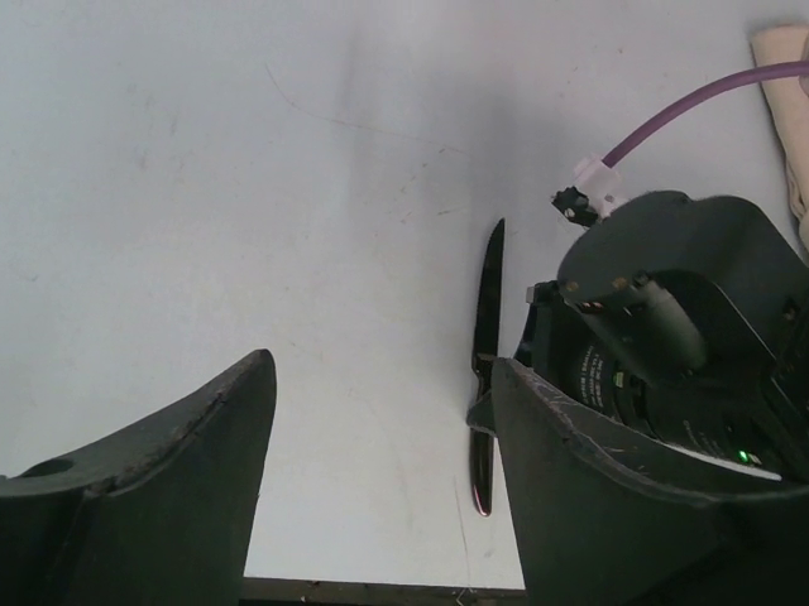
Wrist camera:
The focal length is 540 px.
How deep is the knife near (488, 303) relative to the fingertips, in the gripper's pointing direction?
17.6cm
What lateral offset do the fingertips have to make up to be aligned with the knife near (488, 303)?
right 7.8cm
